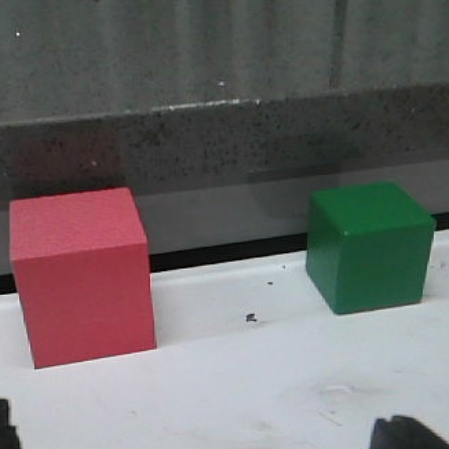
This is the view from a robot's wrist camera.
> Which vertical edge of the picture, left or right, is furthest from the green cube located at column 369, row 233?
left
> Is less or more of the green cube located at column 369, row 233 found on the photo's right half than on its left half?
more
